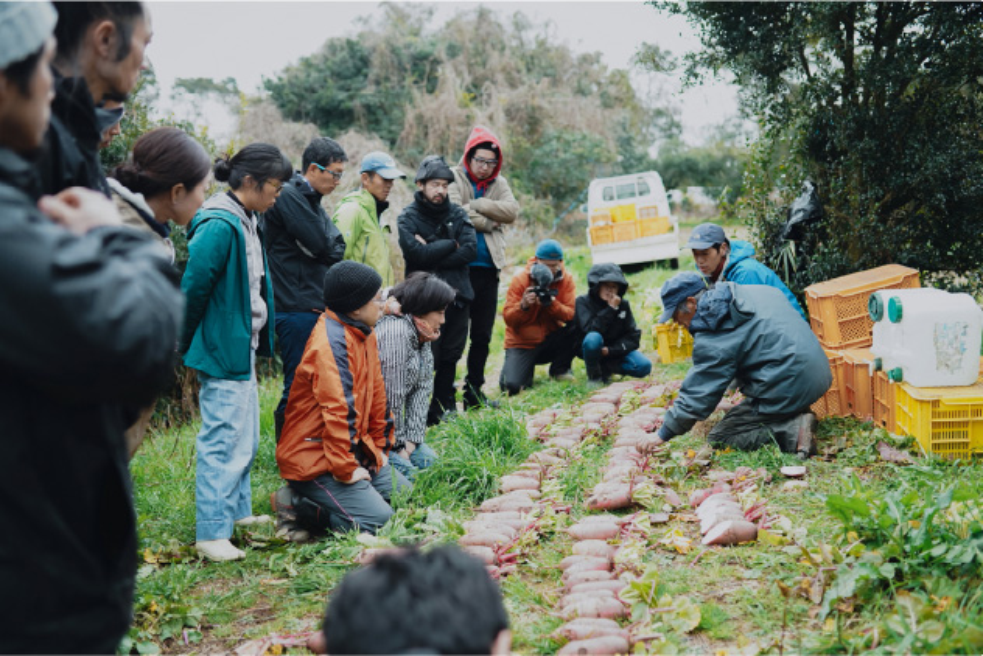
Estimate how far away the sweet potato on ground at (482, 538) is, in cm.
345.5
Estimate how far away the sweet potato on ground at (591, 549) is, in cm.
336.7
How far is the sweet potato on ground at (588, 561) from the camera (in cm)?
325.4
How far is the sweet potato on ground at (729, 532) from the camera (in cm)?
339.8
